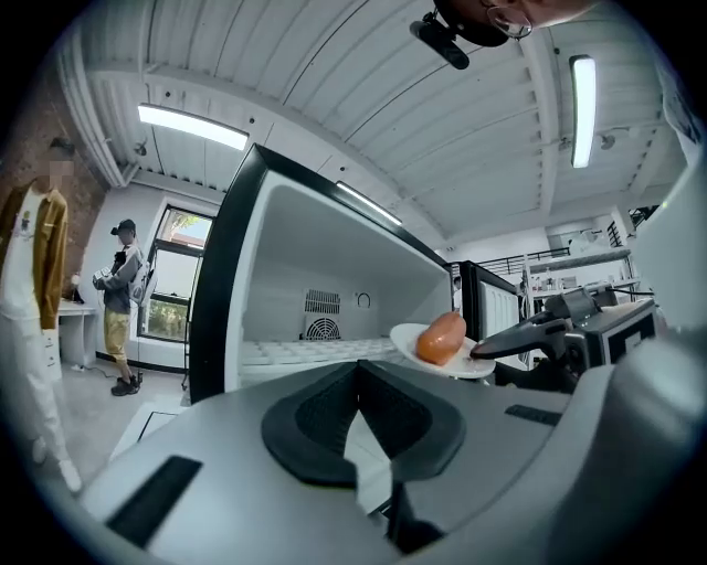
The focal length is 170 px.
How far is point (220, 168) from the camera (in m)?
1.628
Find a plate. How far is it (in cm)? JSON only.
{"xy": [403, 336], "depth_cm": 21.7}
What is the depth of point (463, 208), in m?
2.331
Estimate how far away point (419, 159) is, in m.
1.606
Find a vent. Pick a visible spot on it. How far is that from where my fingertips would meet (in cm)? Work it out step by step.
Where the fingertips would meet: pixel (366, 358), depth ~ 11.0 cm
Vent: pixel (317, 300), depth ~ 34.8 cm
Ahead = object depth - fingertip depth = 34.8 - 11.0 = 23.8 cm
Right of the fingertips ~ -8.8 cm
Down from the fingertips ~ -1.3 cm
Distance = sqrt(ahead**2 + right**2 + down**2) = sqrt(23.8**2 + (-8.8)**2 + (-1.3)**2) = 25.4 cm
